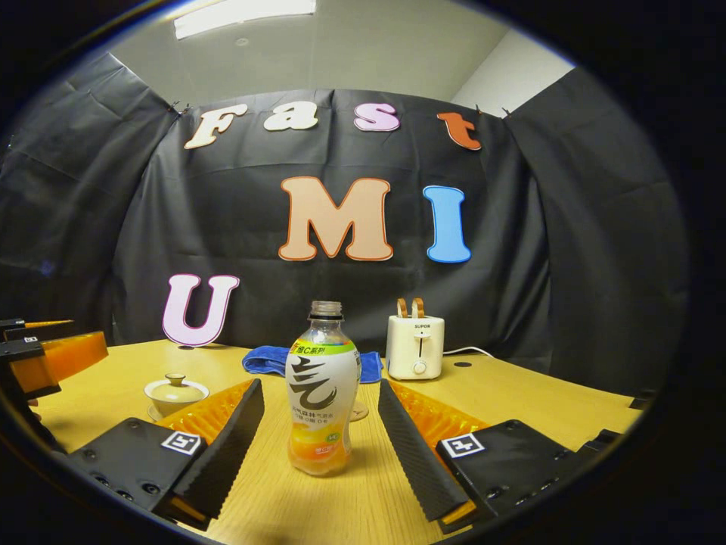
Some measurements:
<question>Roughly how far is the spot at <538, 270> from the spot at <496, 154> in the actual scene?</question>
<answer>approximately 24.1 inches</answer>
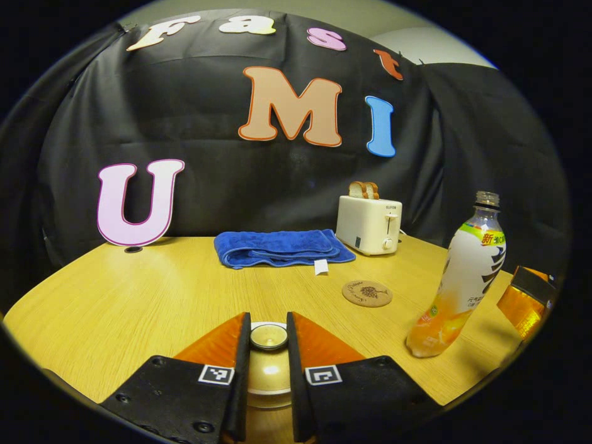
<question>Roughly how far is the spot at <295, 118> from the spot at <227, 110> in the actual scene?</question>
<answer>approximately 8.4 inches</answer>
